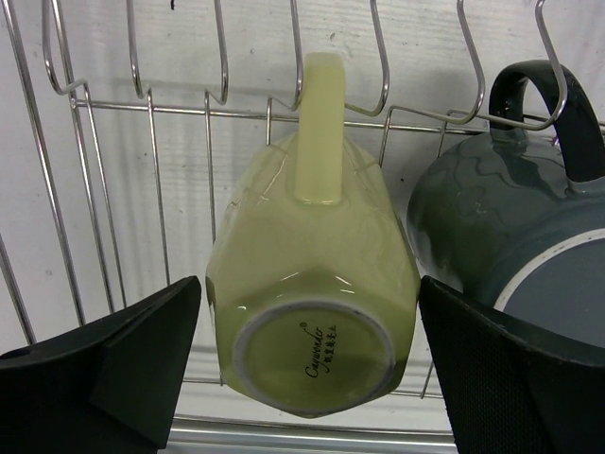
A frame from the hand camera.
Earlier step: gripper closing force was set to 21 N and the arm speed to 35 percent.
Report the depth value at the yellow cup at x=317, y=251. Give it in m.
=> ~0.102 metres
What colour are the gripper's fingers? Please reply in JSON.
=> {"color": "black"}
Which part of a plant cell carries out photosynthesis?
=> The chloroplast
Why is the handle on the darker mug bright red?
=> The handle on the darker mug is actually black, not red.
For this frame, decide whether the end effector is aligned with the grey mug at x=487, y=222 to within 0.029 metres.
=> no
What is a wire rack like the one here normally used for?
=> Holding dishes while they dry
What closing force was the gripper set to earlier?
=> The gripper closing force was set to 21 N.
